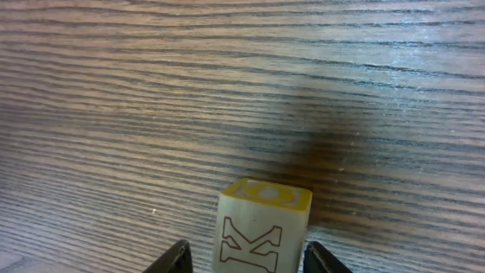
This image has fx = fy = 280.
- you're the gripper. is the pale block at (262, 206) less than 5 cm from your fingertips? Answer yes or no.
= Yes.
